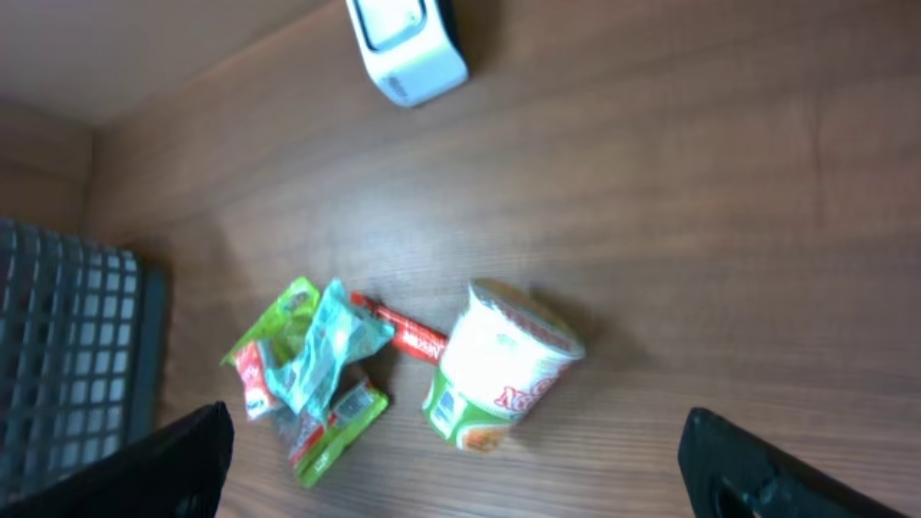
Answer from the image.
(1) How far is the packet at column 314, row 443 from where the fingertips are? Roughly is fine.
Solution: ~42 cm
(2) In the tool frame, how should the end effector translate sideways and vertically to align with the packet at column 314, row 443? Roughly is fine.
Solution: 14 cm to the left; 29 cm down
